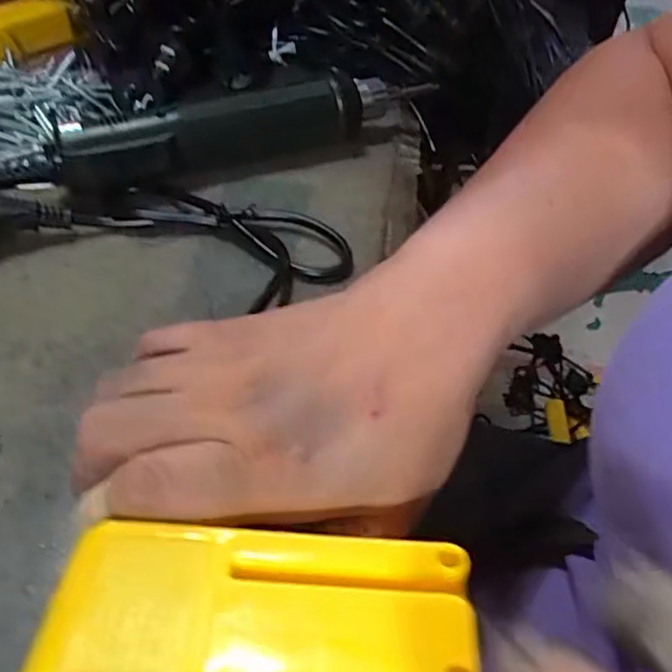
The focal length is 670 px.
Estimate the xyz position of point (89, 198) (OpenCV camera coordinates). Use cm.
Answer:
(-14.6, -8.1, 39.5)

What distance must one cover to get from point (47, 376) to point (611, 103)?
0.277 m

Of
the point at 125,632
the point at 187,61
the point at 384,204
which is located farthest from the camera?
the point at 187,61

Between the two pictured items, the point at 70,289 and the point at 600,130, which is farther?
the point at 70,289

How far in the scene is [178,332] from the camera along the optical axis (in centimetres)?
24.3

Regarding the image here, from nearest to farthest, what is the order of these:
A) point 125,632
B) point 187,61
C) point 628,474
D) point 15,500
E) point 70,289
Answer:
point 125,632 → point 628,474 → point 15,500 → point 70,289 → point 187,61

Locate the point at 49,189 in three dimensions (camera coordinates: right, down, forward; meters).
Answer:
(-0.168, -0.086, 0.391)

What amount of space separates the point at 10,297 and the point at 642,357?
0.946ft

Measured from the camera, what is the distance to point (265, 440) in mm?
202

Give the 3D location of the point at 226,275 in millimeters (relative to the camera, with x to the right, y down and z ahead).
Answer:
(-57, -32, 349)

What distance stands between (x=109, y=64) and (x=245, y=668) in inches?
16.78

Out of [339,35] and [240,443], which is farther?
[339,35]

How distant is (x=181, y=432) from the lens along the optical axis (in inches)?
7.97

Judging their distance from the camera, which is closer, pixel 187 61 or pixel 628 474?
pixel 628 474

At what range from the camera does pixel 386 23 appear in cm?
48.7

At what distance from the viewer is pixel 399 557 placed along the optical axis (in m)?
0.183

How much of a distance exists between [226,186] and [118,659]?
296 millimetres

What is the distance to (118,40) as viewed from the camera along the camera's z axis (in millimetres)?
446

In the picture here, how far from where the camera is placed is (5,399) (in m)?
0.282

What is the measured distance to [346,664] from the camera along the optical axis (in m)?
0.162

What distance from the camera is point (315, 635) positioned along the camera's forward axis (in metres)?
0.168

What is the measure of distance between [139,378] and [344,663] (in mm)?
110

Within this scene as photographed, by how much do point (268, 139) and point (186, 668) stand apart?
32.8 cm
